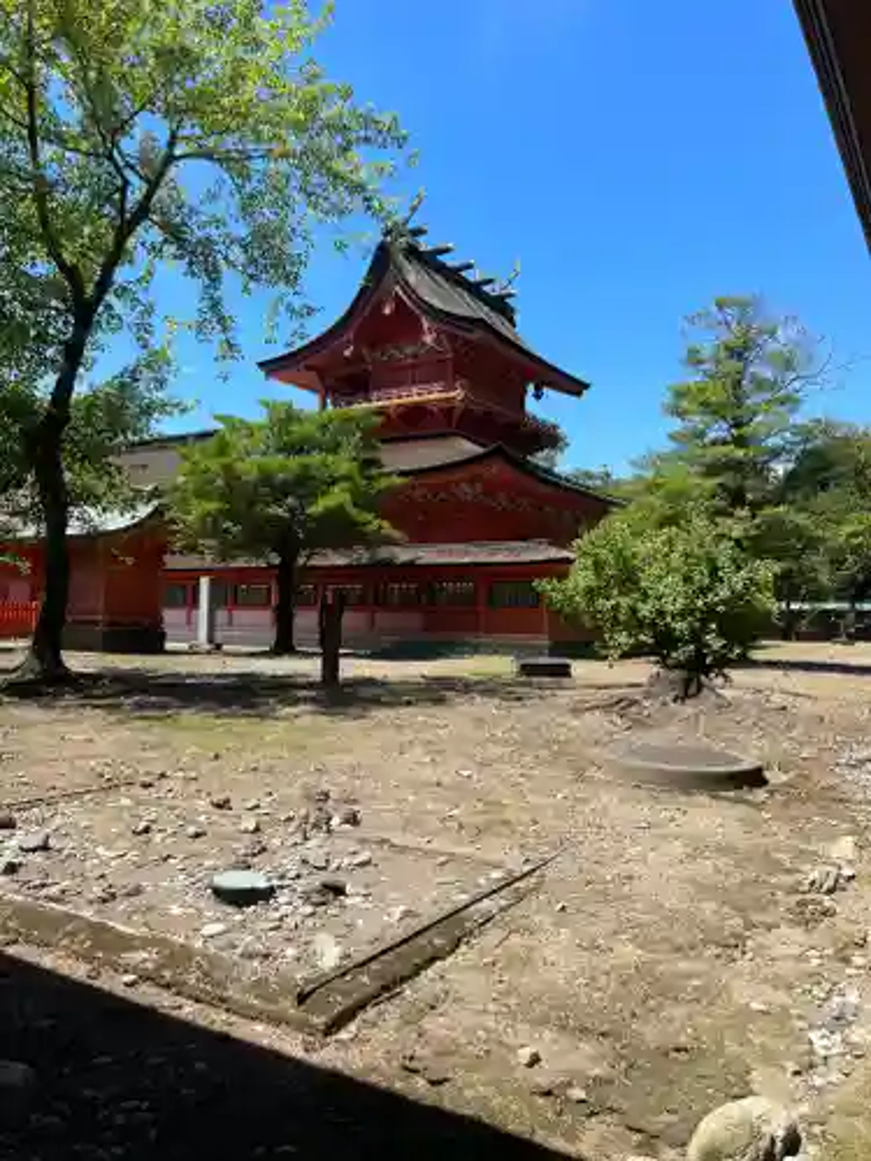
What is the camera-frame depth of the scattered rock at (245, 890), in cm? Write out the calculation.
Opposite edges: (209, 888), (275, 888)
Real size parallel to the image plane ≈ 37.5 cm
Size in the image = 275 - 209 = 66 px
Focal length ≈ 920 px
Distance from the camera = focal length × real size / size in the image = 920 × 37.5 / 66 = 522.7 cm
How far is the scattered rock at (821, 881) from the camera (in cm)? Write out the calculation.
Opposite edges: (803, 880), (843, 880)
Real size parallel to the image plane ≈ 26.0 cm
Size in the image = 843 - 803 = 40 px
Distance from the camera = focal length × real size / size in the image = 920 × 26.0 / 40 = 598.0 cm
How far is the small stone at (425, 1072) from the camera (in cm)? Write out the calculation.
Opposite edges: (402, 1055), (449, 1082)
Real size parallel to the image plane ≈ 21.4 cm
Size in the image = √((449 - 402)² + (1082 - 1055)²) = 54 px
Distance from the camera = focal length × real size / size in the image = 920 × 21.4 / 54 = 364.6 cm
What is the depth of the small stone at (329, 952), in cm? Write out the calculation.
Opposite edges: (325, 932), (325, 971)
Real size parallel to the image plane ≈ 19.3 cm
Size in the image = 971 - 932 = 39 px
Distance from the camera = focal length × real size / size in the image = 920 × 19.3 / 39 = 455.3 cm
